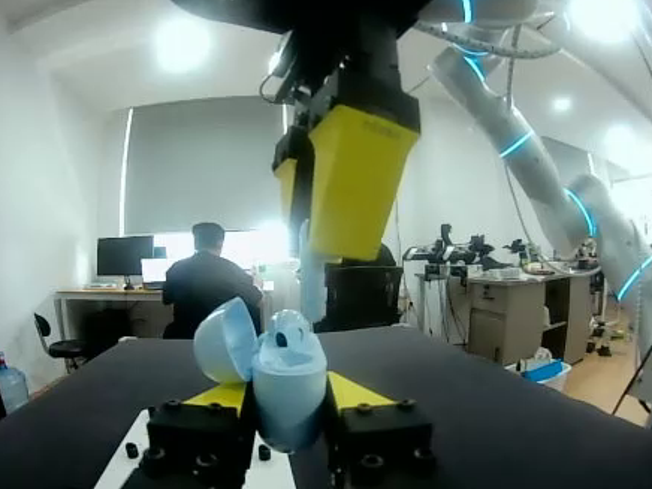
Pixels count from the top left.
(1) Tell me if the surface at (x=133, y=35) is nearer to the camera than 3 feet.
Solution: no
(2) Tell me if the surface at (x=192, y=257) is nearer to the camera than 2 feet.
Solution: no
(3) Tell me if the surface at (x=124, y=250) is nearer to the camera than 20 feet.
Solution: yes
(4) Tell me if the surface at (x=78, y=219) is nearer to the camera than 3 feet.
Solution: no
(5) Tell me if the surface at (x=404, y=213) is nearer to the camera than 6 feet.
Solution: no
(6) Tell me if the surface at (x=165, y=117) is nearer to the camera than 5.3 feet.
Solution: no
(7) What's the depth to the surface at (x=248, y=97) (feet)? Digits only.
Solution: 8.9
